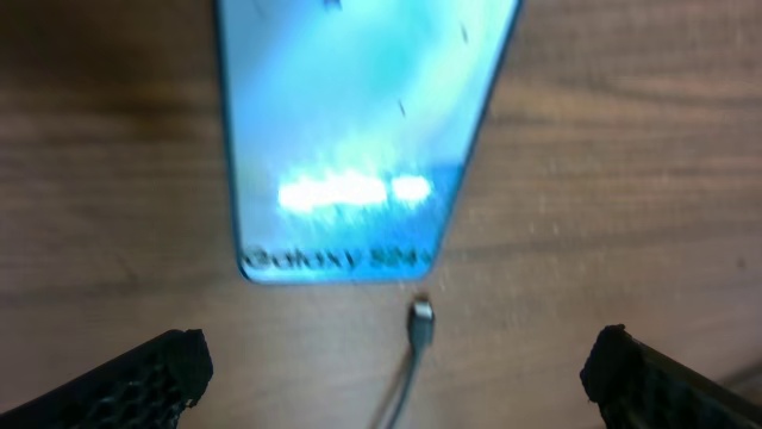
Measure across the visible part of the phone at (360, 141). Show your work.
Real size ~ 7.4 cm
Edges: (226, 141), (473, 141)
Size in pixels = 473 - 226 = 247 px
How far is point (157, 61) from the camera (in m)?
0.099
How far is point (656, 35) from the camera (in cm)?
11.9
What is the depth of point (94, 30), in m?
0.092
